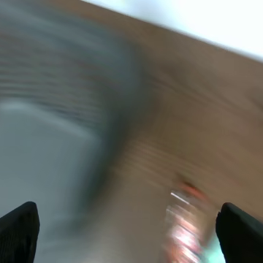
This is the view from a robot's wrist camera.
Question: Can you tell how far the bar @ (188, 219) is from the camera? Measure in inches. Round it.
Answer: 17 inches

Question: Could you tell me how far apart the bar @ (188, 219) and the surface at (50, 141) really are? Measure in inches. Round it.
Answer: 12 inches

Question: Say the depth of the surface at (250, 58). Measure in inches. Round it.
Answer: 21 inches

